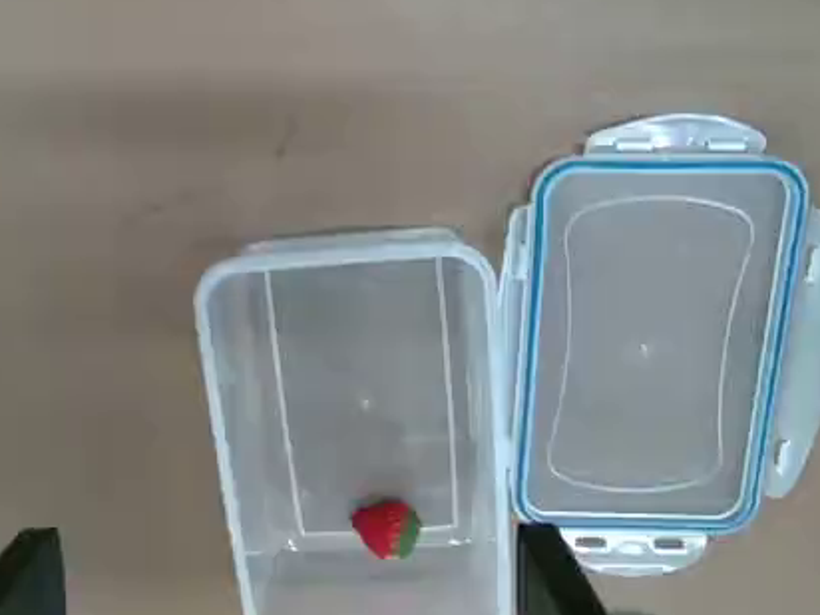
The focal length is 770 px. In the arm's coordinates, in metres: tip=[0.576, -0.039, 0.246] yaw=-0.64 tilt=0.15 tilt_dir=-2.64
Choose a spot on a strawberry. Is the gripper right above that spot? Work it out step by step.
Strawberry: pixel (387, 524)
Spot straight below the gripper: (352, 257)
Error right in the image ≈ 0.018 m
Error up in the image ≈ -0.151 m
Image right, in the arm's axes = (cos(yaw), sin(yaw)) = (cos(-0.64), sin(-0.64)) = (0.802, -0.597)
Image up, in the arm's axes = (-sin(yaw), cos(yaw)) = (0.597, 0.802)
Move = error right × image right + error up × image up = 0.018 × (0.802, -0.597) + (-0.151) × (0.597, 0.802) = (-0.076, -0.132) m
New position = tip + move = (0.576, -0.039) + (-0.076, -0.132) = (0.500, -0.171) m
Distance to move = √((-0.076)² + (-0.132)²) = 0.152 m
Lined up (within 0.02 m)? 0.152 ≥ 0.02, so no
